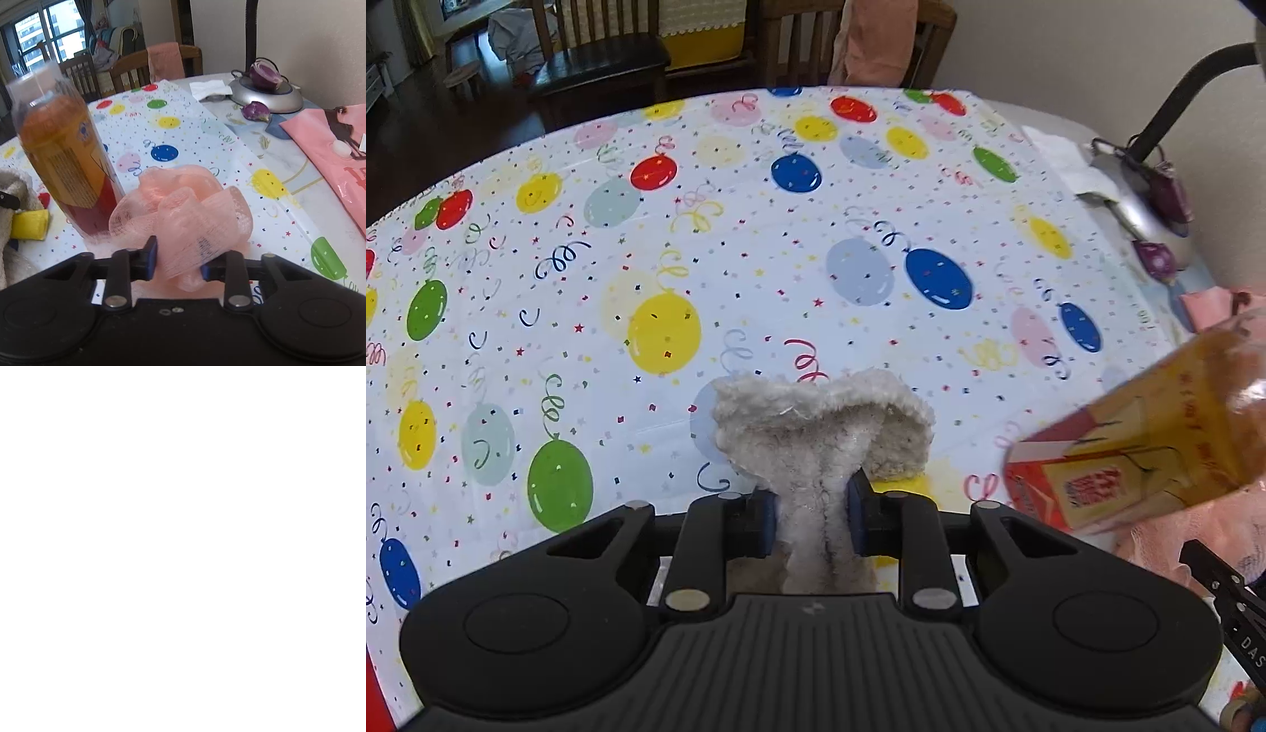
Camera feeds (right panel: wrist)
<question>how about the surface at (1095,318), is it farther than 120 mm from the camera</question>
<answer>yes</answer>
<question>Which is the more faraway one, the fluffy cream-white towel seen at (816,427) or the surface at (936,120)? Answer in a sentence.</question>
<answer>From the camera's viewpoint, the farther of the fluffy cream-white towel seen at (816,427) and the surface at (936,120) is the surface at (936,120).</answer>
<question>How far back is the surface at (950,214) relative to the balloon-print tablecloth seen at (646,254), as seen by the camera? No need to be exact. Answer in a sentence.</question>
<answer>The difference in camera distance, the surface at (950,214) minus the balloon-print tablecloth seen at (646,254), is 55 mm.</answer>
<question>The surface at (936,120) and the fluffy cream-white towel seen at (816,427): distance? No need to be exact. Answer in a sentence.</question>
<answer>The Euclidean distance from the surface at (936,120) to the fluffy cream-white towel seen at (816,427) measures 369 mm.</answer>
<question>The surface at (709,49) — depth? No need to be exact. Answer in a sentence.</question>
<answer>Judging by eye, the surface at (709,49) is 1234 mm from the camera.</answer>
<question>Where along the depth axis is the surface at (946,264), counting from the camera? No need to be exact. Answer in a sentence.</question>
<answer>From the lens, the surface at (946,264) is about 271 mm away.</answer>
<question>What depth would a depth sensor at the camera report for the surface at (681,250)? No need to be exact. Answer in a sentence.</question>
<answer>The surface at (681,250) lies at roughly 244 mm from the camera.</answer>
